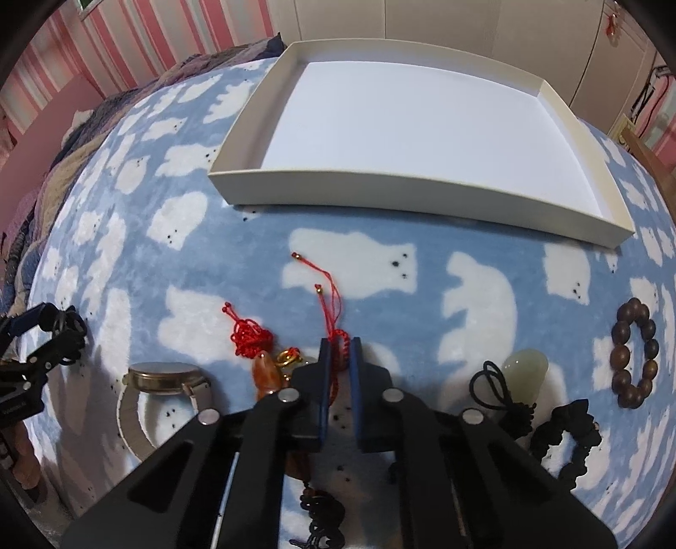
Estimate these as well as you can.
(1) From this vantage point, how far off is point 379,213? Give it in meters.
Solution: 0.16 m.
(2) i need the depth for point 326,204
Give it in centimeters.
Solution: 15 cm.
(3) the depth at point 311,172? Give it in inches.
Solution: 5 in.
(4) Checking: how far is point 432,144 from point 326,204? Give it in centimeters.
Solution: 10 cm.
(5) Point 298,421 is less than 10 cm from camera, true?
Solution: Yes.
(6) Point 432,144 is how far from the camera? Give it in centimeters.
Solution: 18 cm.
